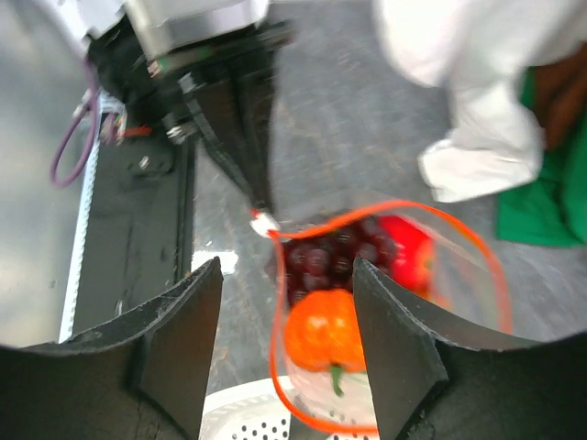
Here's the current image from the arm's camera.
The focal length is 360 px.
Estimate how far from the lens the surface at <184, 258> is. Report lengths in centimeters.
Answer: 44.9 centimeters
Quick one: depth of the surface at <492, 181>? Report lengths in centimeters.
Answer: 47.7 centimeters
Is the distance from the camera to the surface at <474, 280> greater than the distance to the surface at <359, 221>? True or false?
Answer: true
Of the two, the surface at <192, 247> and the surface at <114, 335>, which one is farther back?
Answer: the surface at <192, 247>
